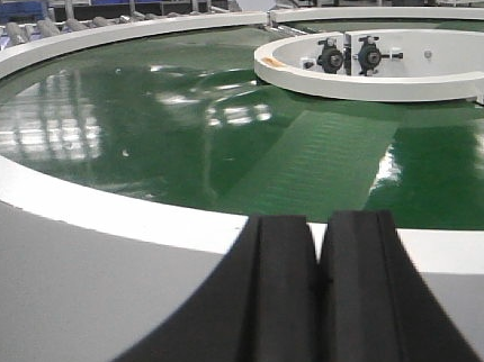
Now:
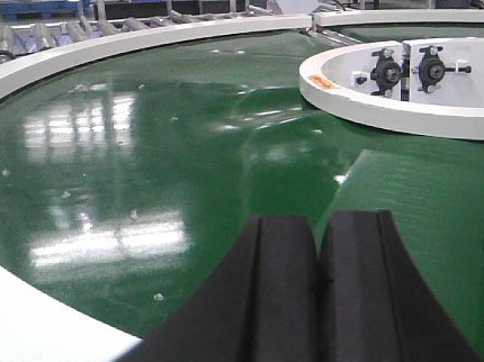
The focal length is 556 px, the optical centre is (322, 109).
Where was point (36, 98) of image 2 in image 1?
[24, 81]
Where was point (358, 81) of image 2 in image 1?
[306, 66]
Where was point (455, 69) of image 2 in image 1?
[389, 55]
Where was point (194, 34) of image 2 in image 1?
[160, 29]
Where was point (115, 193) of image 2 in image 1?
[105, 143]
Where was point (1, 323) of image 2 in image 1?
[44, 200]
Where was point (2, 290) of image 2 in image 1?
[40, 185]
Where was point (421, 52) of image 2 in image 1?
[360, 41]
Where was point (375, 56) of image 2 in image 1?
[320, 45]
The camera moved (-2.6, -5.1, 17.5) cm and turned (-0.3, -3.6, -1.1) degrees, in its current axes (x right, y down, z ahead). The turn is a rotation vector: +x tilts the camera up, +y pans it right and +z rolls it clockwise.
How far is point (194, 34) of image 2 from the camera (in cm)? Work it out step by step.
Match in image 1: (160, 29)
Lens distortion: small
With the camera's turn undone = (160, 29) rotated by (0.3, 3.6, 1.1) degrees = (199, 25)
Shift in y = 25 - 34 = -9 px, too small to triangulate
Depth by eye ≈ 142.5 cm
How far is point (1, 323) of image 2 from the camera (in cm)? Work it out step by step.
Match in image 1: (44, 200)
Lens distortion: small
With the camera's turn undone = (44, 200) rotated by (0.3, 3.6, 1.1) degrees = (85, 190)
Shift in y = 190 - 323 = -133 px
Pixels from centre = 190 - 109 = 81 px
Depth = (focal length * move down - pixels from centre * move ahead) / shift = (556 * (-5.1) - 81 * 17.5) / (-133) = (-2835.6 - 1417.5) / (-133) = -4253.1 / (-133) = 32.0 cm
